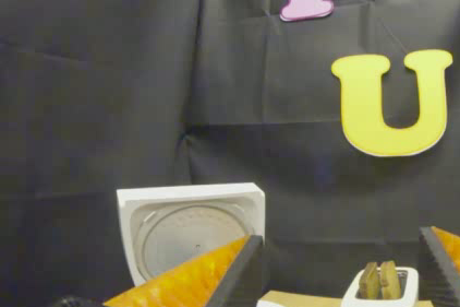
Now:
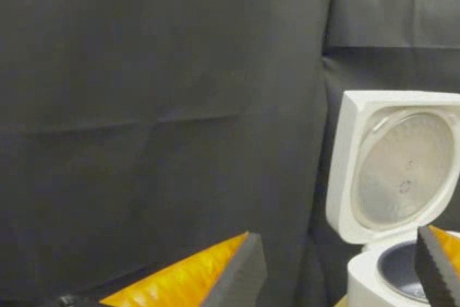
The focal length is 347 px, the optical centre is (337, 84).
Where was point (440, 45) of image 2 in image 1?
[288, 120]
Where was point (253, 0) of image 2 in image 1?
[107, 87]
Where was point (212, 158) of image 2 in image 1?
[81, 232]
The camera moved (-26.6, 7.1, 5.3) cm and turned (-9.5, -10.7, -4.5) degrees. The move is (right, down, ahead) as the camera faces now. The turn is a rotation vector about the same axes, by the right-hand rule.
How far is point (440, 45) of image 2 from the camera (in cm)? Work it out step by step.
Same point in image 1: (288, 120)
Lens distortion: too large to triangulate
Estimated depth ≈ 100.9 cm
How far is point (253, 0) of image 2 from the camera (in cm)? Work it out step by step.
Same point in image 1: (107, 87)
Lens distortion: too large to triangulate
Estimated depth ≈ 89.4 cm
